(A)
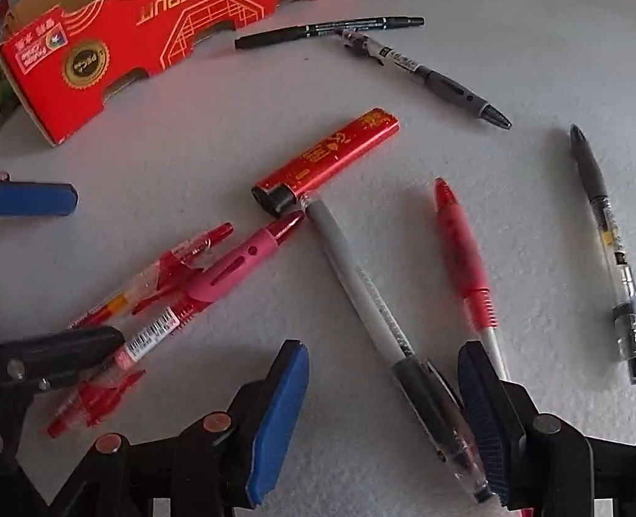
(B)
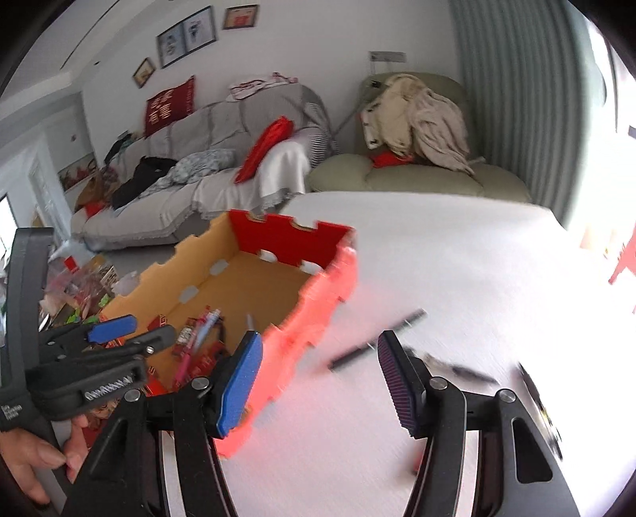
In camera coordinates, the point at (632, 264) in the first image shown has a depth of 12.8 cm.
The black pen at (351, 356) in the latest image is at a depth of 25.3 cm.
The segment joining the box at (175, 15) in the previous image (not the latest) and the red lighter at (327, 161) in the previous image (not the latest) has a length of 17.4 cm.
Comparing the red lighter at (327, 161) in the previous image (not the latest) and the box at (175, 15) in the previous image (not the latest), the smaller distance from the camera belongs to the red lighter.
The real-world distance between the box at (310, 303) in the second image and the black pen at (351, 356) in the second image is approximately 7.7 cm.
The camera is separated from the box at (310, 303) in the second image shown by 23.8 cm.
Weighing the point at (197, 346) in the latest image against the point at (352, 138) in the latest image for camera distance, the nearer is the point at (197, 346) in the latest image.
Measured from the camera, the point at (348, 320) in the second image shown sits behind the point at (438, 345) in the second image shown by 4.9 cm.
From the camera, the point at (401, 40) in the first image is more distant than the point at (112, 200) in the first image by 5.1 cm.
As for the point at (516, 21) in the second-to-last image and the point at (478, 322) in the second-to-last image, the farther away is the point at (516, 21) in the second-to-last image.
